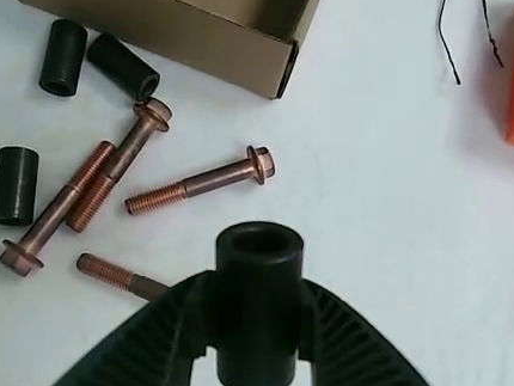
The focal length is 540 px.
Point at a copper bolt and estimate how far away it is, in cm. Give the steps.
Pixel: (152, 114)
Endpoints: (70, 215), (163, 104)
Apparent size = √((163 - 70)² + (215 - 104)²) = 145 px
Actual size ≈ 6.9 cm
Distance from the camera = focal length × actual size / apparent size = 540 × 6.9 / 145 = 25.7 cm
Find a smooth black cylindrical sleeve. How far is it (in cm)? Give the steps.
Pixel: (65, 54)
Endpoints: (55, 95), (72, 21)
Apparent size = √((72 - 55)² + (95 - 21)²) = 76 px
Actual size ≈ 3.8 cm
Distance from the camera = focal length × actual size / apparent size = 540 × 3.8 / 76 = 27.0 cm
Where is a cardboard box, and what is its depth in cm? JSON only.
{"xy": [221, 0], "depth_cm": 30.0}
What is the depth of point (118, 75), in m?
0.268
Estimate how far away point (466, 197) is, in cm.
29.1
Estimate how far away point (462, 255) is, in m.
0.282
